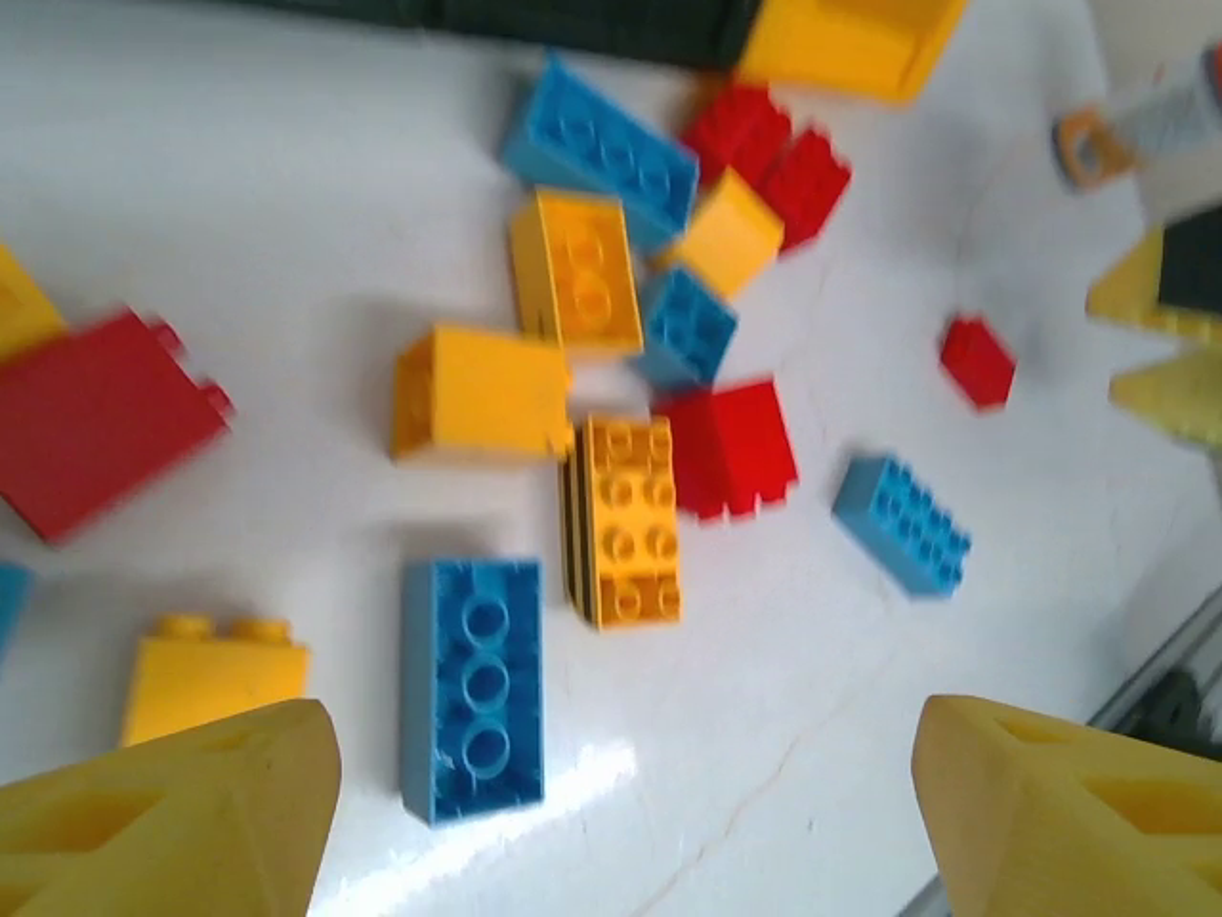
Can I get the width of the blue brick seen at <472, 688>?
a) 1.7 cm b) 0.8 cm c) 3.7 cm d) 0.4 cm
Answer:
c) 3.7 cm
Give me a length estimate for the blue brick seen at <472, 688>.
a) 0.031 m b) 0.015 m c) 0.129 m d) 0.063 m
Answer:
d) 0.063 m
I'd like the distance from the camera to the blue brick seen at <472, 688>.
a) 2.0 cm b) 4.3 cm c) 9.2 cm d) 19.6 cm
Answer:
d) 19.6 cm
